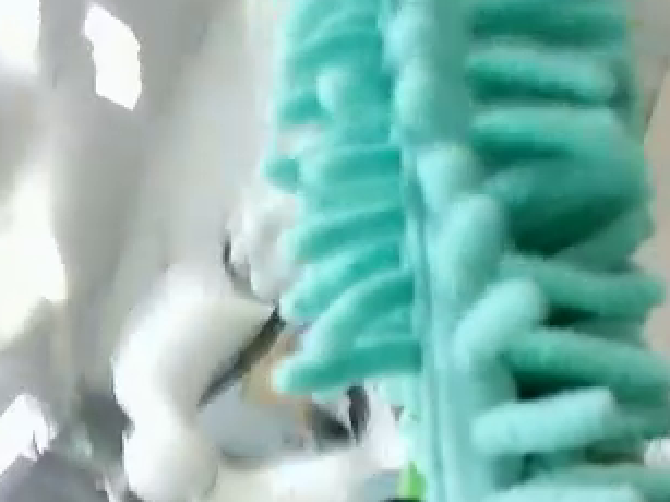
Compute the depth of the fluffy turquoise duster seen at <448, 182> in camera coordinates. A rough figure will do. Tell me briefly.

11cm.

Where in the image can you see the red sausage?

I can't answer that: there isn't a red sausage in the photo.

